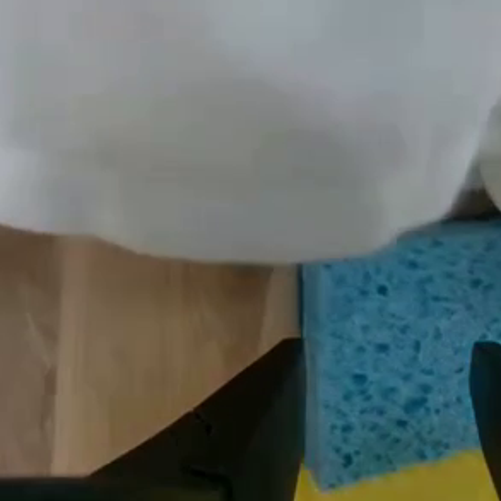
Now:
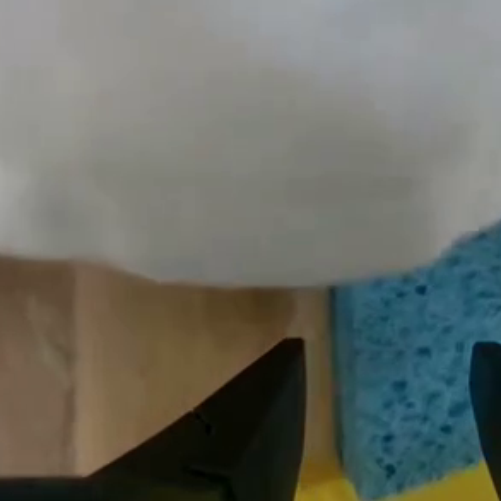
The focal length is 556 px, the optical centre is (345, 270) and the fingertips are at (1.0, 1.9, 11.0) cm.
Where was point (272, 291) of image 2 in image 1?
[246, 268]
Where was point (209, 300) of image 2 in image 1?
[186, 275]
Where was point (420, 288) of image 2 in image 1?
[381, 288]
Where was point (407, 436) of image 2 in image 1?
[365, 428]
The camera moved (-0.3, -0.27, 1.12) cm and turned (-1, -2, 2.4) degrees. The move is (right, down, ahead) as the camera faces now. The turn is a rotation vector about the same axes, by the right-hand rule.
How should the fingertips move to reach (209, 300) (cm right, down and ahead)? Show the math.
In image 1: (186, 275)
Lens distortion: too large to triangulate
Depth by eye ~ 11.5 cm
Right of the camera = (x - centre x) * depth / focal length = (209 - 345) * 11.5 / 556 = -2.8 cm
Down from the camera = (y - centre y) * depth / focal length = (300 - 270) * 11.5 / 556 = 0.6 cm
From the fingertips = (right, down, depth) - fingertips = (-2.8, 0.6, 11.5) - (1.0, 1.9, 11.0) = (-3.8, -1.3, 0.5) cm
Would closing now pinch that exact spot? maybe
